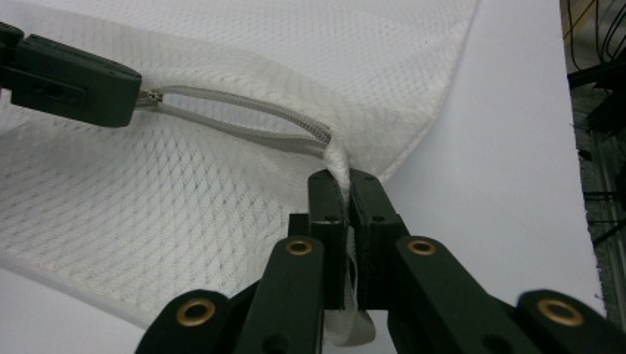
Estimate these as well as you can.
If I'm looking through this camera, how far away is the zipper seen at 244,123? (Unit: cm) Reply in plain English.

In this image, the depth of the zipper seen at 244,123 is roughly 18.3 centimetres.

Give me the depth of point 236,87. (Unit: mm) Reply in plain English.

Point 236,87 is at a depth of 153 millimetres.

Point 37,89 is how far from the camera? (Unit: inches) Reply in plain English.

The z-distance from the camera to point 37,89 is 4.8 inches.

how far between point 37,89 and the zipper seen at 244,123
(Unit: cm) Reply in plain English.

Point 37,89 and the zipper seen at 244,123 are 9.0 centimetres apart.

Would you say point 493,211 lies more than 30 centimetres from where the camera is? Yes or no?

no

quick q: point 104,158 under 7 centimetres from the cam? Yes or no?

no

